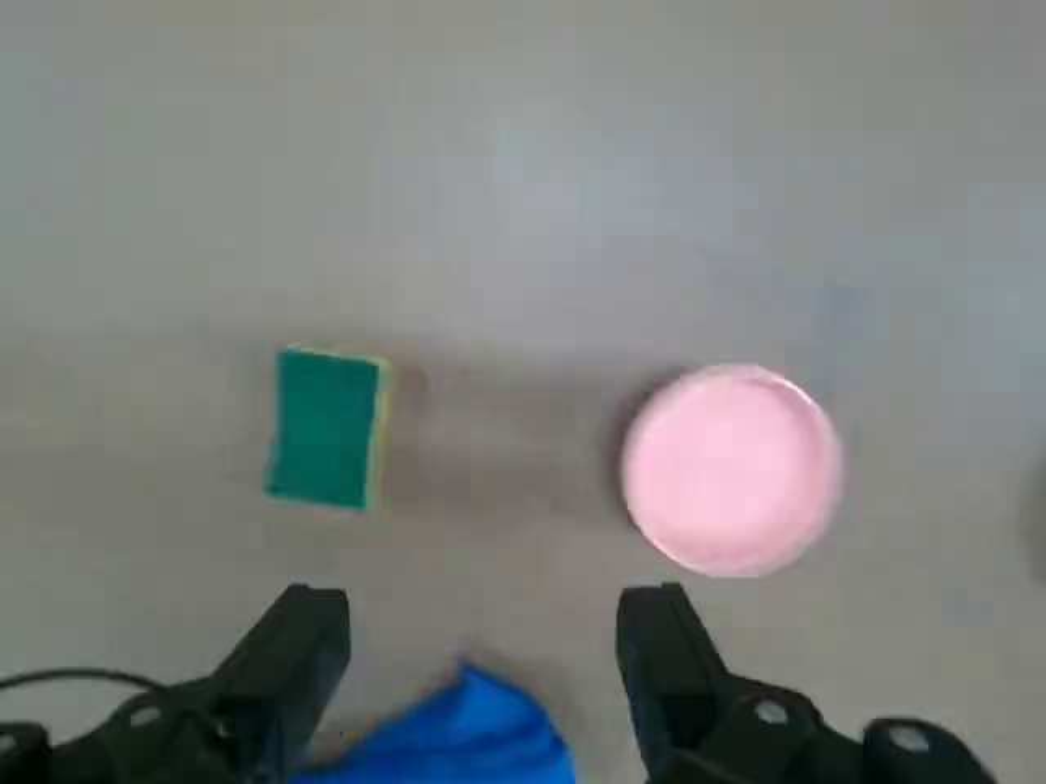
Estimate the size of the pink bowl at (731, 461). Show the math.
Actual span ~ 14.2 cm
Opposite edges: (623, 471), (840, 471)
Span in pixels = 840 - 623 = 217 px
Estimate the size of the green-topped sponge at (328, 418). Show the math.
Actual span ~ 10.2 cm
Opposite edges: (322, 502), (334, 353)
Span in pixels = sqrt((334 - 322)**2 + (502 - 353)**2) = 149 px
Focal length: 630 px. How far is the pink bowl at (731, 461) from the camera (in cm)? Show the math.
Depth = focal length * actual span / span in pixels = 630 * 14.2 / 217 = 41.2 cm
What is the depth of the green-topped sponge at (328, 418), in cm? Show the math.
Depth = focal length * actual span / span in pixels = 630 * 10.2 / 149 = 43.1 cm
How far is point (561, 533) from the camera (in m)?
0.461
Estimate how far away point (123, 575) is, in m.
0.457
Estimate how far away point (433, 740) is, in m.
0.468
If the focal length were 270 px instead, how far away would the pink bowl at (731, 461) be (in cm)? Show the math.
Depth = focal length * actual span / span in pixels = 270 * 14.2 / 217 = 17.7 cm
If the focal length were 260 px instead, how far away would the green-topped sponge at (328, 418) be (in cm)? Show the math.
Depth = focal length * actual span / span in pixels = 260 * 10.2 / 149 = 17.8 cm
